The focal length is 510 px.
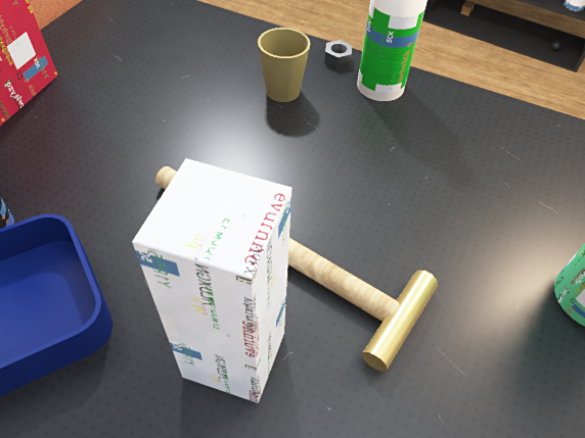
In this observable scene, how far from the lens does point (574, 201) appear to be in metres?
0.623

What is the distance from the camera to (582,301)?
0.497 metres

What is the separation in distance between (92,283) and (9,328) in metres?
0.096

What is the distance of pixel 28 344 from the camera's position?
484 mm

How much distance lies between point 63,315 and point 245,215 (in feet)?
0.945

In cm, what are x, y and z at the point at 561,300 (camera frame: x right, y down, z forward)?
(27.8, 8.4, 52.3)

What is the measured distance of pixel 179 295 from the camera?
0.337 metres

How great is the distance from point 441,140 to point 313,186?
19.4 centimetres

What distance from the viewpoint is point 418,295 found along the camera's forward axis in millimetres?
505

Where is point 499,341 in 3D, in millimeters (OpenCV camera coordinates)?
(207, 122, 506)

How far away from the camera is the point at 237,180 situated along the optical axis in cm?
33.2

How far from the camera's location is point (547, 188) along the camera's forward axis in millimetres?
635

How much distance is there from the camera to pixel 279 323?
45.1 centimetres

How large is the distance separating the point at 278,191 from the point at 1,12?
1.625ft

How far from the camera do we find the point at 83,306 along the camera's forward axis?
51.0cm

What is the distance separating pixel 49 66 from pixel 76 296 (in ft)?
1.202

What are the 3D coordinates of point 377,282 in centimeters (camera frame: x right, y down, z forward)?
(9.1, 6.8, 54.3)
